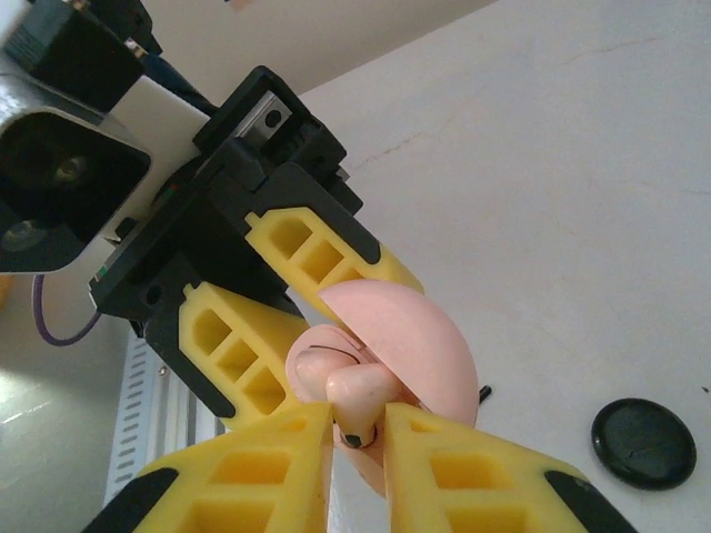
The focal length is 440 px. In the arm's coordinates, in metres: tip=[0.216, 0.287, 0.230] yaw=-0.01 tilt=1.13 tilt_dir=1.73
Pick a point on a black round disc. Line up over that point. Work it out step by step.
Black round disc: at (642, 443)
Going straight down, the gripper lands at: (359, 422)
Error right in the picture ≈ 0.096 m
Error up in the picture ≈ 0.035 m (as if seen from straight overhead; perspective puts the point's pixel below the landing spot)
Picture right, in the arm's axes = (cos(yaw), sin(yaw)) = (cos(-0.01), sin(-0.01)) = (1.000, -0.010)
Picture up, in the arm's axes = (-sin(yaw), cos(yaw)) = (0.010, 1.000)
Move = error right · picture right + error up · picture up = 0.096 · (1.000, -0.010) + 0.035 · (0.010, 1.000) = (0.096, 0.034) m
Target = tip + move = (0.216, 0.287) + (0.096, 0.034) = (0.312, 0.321) m
Length of the move = √(0.096² + 0.034²) = 0.102 m
Lined up already (within 0.02 m)? 0.102 ≥ 0.02, so no
